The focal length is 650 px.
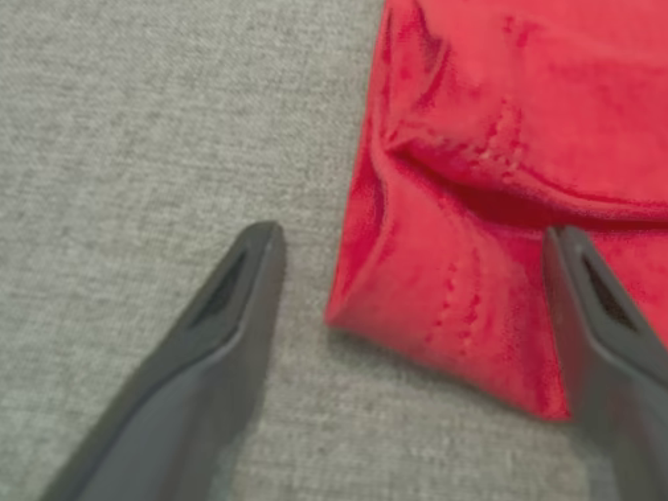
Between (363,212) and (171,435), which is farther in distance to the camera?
(363,212)

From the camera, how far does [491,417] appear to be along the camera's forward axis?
3.53 inches

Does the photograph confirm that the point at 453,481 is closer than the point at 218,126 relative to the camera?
Yes

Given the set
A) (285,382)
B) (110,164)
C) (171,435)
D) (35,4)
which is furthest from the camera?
(35,4)

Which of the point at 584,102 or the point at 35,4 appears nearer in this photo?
the point at 584,102

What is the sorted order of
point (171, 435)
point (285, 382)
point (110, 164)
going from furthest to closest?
point (110, 164) → point (285, 382) → point (171, 435)

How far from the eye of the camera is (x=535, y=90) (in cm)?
10.4

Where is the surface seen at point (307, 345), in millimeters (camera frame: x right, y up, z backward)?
(-3, -13, -95)

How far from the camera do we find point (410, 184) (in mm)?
97

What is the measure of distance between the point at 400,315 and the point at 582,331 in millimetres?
24

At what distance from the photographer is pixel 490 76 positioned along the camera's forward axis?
9.7 centimetres

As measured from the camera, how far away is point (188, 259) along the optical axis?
0.337 ft

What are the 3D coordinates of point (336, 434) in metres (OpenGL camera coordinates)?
(0.001, -0.024, -0.088)

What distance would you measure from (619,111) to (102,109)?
0.09 meters

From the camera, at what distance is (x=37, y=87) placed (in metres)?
0.12

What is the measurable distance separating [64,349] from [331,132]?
2.20 inches

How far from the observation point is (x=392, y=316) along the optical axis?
0.292 ft

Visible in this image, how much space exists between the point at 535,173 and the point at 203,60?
69 mm

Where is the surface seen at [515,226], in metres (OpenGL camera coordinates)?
(0.029, 0.004, -0.100)

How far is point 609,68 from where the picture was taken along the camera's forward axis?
106 mm

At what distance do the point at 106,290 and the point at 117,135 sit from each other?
3.1 centimetres

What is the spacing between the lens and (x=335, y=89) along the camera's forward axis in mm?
123

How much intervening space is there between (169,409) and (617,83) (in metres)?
0.09
